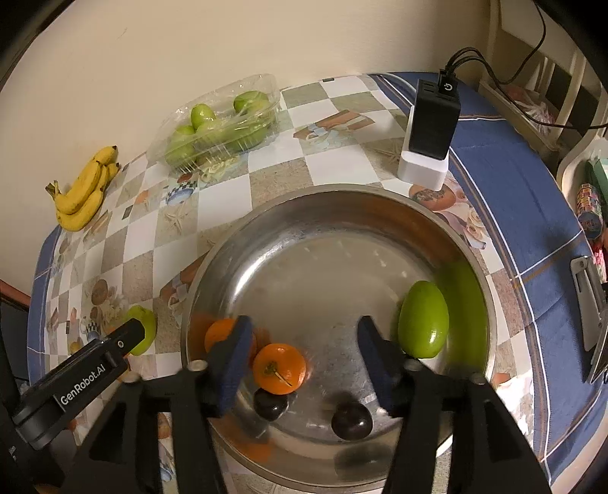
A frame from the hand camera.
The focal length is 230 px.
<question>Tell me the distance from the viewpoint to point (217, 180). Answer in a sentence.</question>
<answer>That's 10.3 inches.</answer>
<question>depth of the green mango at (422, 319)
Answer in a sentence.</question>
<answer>The green mango at (422, 319) sits about 5.3 inches away.</answer>
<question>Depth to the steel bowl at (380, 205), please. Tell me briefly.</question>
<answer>7.0 inches, roughly.</answer>
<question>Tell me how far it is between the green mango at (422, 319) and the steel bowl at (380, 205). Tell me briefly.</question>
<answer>Around 3.8 inches.</answer>
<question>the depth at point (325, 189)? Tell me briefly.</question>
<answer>Looks like 7.2 inches.</answer>
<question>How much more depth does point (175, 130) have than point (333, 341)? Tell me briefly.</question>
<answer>Approximately 3.9 inches.</answer>
